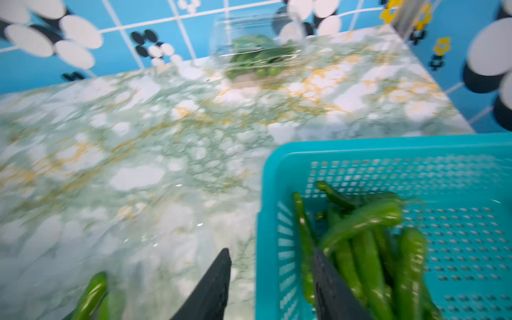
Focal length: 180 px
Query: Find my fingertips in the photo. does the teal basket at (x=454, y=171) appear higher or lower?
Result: Higher.
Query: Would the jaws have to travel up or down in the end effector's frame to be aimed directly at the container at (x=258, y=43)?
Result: Up.
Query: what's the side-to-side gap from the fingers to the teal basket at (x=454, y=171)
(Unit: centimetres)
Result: Right by 20.9 cm.
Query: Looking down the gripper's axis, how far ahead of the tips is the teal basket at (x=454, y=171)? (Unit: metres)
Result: About 0.111 m.
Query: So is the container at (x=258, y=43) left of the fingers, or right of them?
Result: Left.
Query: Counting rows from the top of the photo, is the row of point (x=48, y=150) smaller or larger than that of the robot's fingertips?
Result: Smaller.
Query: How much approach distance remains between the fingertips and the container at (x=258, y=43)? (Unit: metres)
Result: About 0.327 m.
